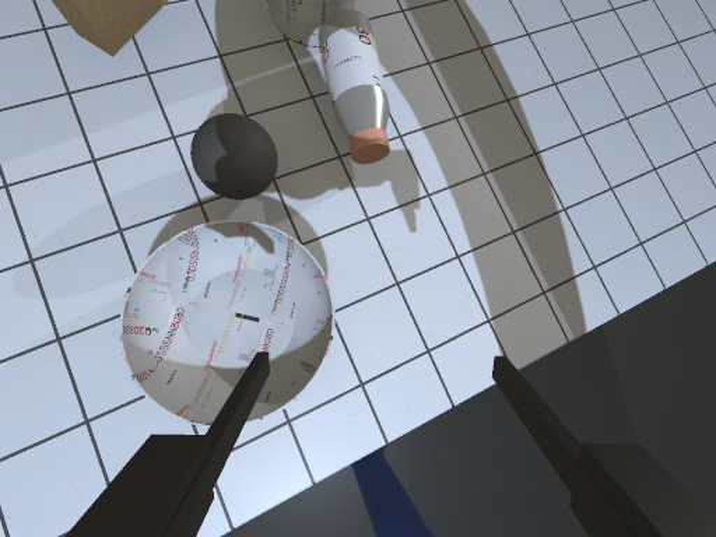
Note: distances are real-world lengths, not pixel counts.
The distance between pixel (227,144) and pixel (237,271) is 9 cm.
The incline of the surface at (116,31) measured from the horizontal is 90 degrees.
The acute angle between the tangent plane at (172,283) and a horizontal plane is 45 degrees.
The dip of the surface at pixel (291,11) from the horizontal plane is 90 degrees.
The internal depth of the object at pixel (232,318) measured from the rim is 4 cm.
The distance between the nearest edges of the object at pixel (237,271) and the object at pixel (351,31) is 8 cm.
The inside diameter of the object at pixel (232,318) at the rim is 12 cm.
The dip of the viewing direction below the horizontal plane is 77 degrees.
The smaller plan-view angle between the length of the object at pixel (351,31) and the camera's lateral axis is 79 degrees.
